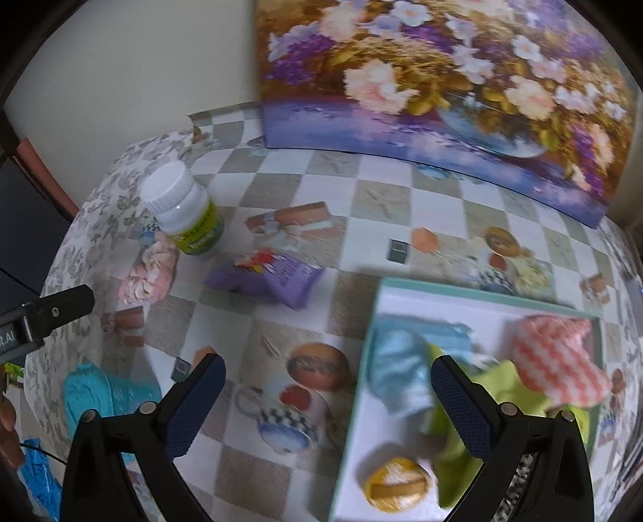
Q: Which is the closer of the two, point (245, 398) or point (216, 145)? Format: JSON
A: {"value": "point (245, 398)"}
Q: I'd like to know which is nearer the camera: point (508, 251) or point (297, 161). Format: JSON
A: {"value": "point (508, 251)"}
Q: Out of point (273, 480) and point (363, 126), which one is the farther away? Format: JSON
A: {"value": "point (363, 126)"}
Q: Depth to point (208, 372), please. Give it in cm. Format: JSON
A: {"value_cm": 8.7}
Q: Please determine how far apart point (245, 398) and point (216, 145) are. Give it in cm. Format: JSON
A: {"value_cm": 38.5}
